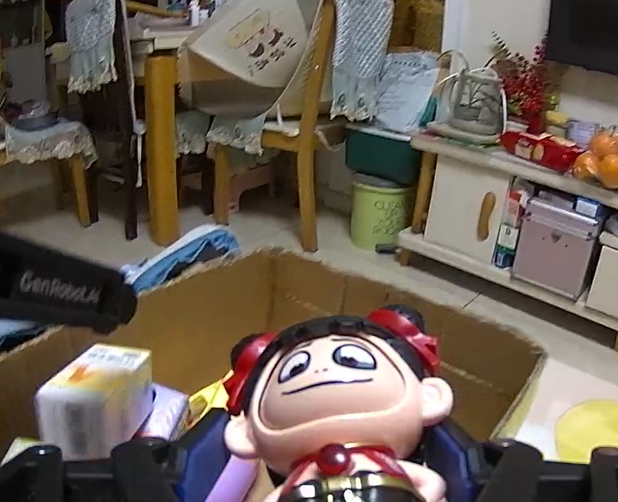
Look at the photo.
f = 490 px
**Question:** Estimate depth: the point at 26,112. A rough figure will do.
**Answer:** About 1556mm

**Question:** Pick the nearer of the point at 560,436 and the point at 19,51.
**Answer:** The point at 560,436

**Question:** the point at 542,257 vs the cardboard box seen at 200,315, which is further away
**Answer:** The point at 542,257

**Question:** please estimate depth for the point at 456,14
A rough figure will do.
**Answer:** About 1427mm

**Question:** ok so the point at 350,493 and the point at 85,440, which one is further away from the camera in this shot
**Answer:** The point at 85,440

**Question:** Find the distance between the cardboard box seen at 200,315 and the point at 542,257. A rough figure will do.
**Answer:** About 1077mm

